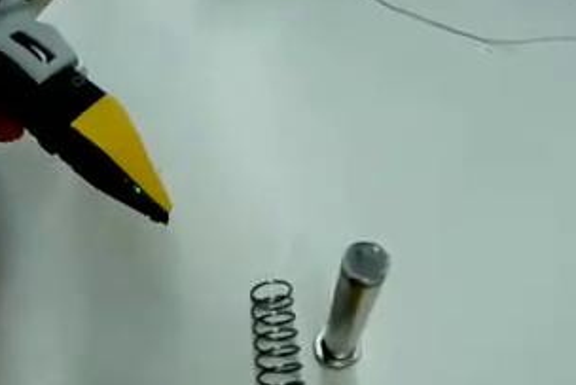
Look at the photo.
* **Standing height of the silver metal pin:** 6 centimetres
